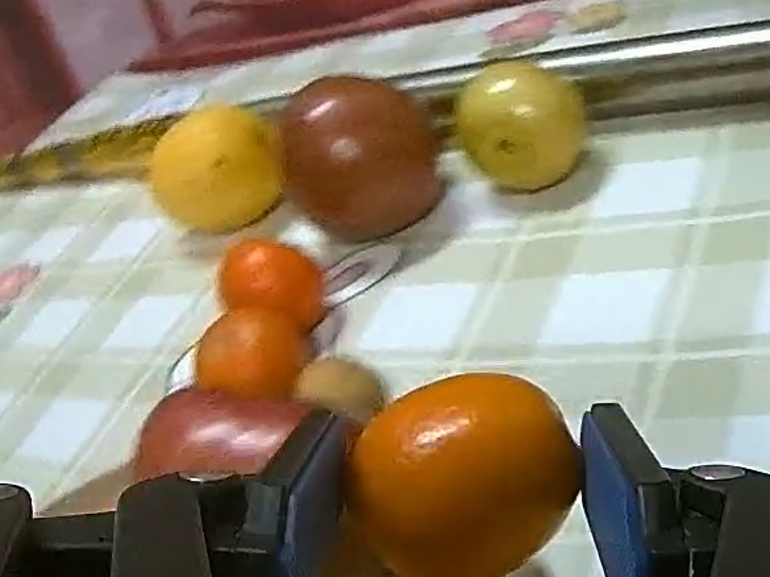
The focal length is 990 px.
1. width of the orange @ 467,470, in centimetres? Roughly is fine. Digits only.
3
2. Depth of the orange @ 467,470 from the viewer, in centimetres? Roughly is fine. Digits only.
14
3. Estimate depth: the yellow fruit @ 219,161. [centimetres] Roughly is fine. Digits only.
40
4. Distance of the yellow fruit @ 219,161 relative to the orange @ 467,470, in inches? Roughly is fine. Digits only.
11
